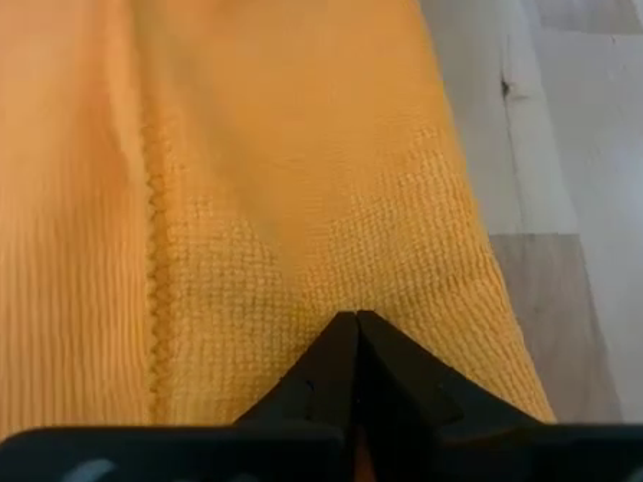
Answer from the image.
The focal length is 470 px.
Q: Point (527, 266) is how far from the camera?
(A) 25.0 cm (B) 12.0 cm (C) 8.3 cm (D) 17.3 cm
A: (B)
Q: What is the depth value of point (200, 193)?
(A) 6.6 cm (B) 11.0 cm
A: (B)
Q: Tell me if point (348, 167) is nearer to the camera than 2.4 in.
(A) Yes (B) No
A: (B)
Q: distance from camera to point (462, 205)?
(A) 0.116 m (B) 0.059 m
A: (A)
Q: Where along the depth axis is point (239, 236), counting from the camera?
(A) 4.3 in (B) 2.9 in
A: (A)
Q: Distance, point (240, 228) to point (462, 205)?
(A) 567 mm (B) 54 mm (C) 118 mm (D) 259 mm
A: (B)
